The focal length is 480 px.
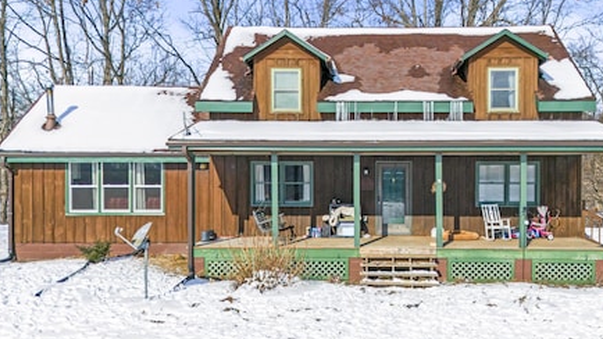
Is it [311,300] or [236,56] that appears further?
[236,56]

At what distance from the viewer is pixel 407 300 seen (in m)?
8.79

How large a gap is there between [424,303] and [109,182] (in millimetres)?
8925

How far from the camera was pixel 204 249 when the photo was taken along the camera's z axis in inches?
427

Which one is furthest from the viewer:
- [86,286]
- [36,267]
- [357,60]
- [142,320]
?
[357,60]

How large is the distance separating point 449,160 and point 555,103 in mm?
3136

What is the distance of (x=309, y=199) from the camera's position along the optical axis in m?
12.9

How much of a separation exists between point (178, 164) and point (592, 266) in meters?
10.3

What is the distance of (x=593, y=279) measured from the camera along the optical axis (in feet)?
31.5

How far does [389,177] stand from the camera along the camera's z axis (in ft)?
41.4

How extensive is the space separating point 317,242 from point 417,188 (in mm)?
3213

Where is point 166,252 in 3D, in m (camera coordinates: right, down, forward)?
(-3.54, 2.20, 13.08)

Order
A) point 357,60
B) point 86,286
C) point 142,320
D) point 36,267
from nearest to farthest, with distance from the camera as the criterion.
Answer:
point 142,320, point 86,286, point 36,267, point 357,60

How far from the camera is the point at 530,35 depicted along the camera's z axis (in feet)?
47.6

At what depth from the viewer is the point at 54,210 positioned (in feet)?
43.8

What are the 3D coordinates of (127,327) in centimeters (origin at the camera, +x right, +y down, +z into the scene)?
(-255, 233, 732)

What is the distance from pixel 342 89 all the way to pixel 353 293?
605cm

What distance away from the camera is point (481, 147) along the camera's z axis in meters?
10.0

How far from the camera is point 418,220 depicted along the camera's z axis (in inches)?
489

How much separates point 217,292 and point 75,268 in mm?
3985

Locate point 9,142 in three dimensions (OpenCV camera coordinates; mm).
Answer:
(-7400, -675, 13170)

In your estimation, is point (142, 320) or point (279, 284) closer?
point (142, 320)

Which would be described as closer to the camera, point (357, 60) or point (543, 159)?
point (543, 159)
